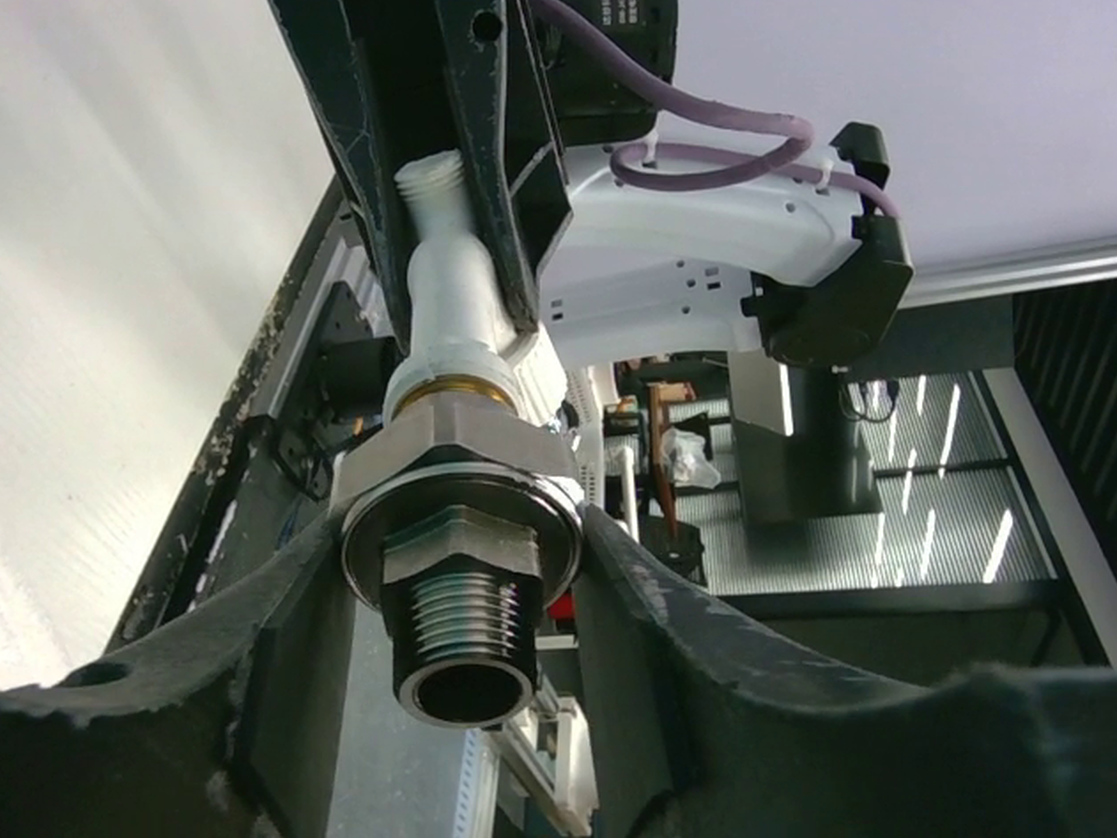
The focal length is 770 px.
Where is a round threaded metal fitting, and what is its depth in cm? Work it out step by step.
Position in the image: (464, 608)
Opposite edges: (462, 555), (462, 727)
Size in pixels = 727 - 555 = 172 px
Physical size ≈ 2.7 cm
Depth = focal length × physical size / size in pixels = 770 × 2.7 / 172 = 12.1 cm
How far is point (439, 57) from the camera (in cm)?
22.4
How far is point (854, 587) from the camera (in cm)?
400.2
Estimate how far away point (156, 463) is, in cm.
44.2
